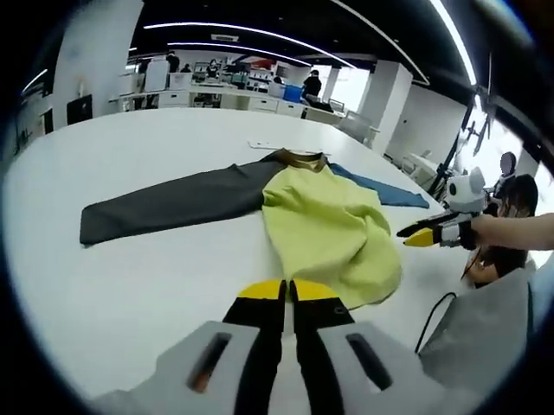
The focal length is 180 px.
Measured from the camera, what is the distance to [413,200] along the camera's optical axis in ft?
1.645

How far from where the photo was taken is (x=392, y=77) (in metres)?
2.957

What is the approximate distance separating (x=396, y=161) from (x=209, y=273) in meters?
5.321

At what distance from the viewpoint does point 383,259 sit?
0.655ft

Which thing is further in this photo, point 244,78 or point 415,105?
point 244,78

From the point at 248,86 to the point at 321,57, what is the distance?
119.34 inches

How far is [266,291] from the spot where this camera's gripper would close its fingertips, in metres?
0.031

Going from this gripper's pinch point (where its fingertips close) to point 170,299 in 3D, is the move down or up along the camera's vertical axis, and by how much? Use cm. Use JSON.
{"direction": "down", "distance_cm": 4.7}

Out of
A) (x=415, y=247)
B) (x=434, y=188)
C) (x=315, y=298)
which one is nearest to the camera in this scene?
(x=315, y=298)

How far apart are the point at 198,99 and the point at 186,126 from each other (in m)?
4.258

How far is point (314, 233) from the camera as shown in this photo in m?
0.240

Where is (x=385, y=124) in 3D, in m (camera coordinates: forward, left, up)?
(3.624, -2.404, 1.865)

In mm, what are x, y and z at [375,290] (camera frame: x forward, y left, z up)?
(191, -113, -112)

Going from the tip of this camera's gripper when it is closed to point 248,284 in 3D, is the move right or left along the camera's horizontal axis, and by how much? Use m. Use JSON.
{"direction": "left", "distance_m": 0.037}

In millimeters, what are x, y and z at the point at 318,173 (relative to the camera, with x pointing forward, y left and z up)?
(442, -83, 72)

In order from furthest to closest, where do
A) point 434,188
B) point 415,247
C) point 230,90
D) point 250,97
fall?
point 230,90
point 250,97
point 434,188
point 415,247

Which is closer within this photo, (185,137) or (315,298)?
(315,298)

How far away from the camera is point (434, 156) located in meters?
3.390

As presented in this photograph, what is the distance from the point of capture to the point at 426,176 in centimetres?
181.4

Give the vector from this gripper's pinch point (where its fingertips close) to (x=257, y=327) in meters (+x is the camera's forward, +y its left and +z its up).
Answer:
(-0.063, 0.009, 0.000)

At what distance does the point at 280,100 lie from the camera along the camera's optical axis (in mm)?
2195

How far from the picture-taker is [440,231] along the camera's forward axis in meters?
0.204

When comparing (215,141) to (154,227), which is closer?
(154,227)

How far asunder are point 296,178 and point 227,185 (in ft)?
0.463

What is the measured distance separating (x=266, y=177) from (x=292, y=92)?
2546 millimetres

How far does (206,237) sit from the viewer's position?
21.6 cm

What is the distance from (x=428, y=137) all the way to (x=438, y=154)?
52.0 centimetres
